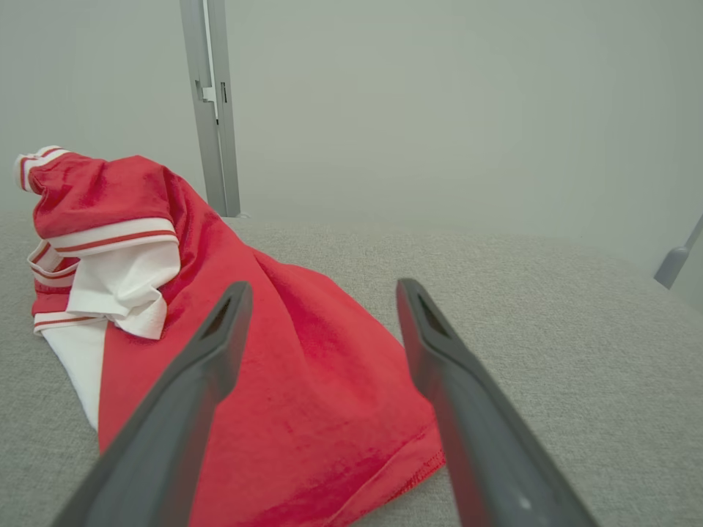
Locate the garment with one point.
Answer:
(317,352)

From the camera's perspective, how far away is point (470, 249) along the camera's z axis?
0.43 meters

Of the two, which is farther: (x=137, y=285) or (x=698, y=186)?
(x=698, y=186)

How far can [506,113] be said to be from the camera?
683 millimetres

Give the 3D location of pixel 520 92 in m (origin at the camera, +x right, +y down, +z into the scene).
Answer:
(0.295, -0.301, 0.666)

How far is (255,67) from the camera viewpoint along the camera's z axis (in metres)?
0.64

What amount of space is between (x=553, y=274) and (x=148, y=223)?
0.39 meters

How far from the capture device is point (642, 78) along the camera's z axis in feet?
2.15

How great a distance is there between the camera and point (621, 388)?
270mm

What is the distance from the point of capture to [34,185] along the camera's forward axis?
218 mm

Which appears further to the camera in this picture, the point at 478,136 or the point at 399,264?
the point at 478,136

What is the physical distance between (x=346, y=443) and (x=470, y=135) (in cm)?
66.0

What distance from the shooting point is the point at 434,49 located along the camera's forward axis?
0.63m

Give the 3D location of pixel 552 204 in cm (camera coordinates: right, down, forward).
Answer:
(40.2, -11.8, 77.3)

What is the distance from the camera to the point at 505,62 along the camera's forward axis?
2.107 ft

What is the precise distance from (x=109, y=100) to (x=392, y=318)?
2.365ft

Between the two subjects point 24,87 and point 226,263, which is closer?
point 226,263

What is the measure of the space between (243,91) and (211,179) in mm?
193
